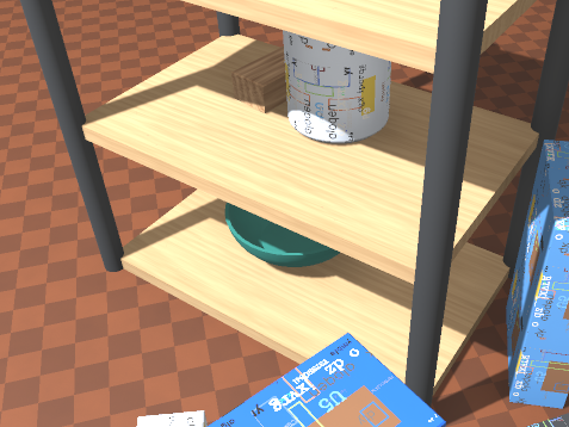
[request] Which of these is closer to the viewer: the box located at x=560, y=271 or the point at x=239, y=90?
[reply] The box located at x=560, y=271.
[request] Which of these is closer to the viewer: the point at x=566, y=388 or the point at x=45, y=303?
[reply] The point at x=566, y=388.
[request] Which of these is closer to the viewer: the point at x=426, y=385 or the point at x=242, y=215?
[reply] The point at x=426, y=385.
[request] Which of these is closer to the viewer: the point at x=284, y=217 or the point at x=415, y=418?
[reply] The point at x=415, y=418.
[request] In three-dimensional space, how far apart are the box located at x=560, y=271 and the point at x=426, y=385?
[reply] 11.0 cm.
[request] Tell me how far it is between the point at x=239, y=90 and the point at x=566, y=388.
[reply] 31.9 cm.
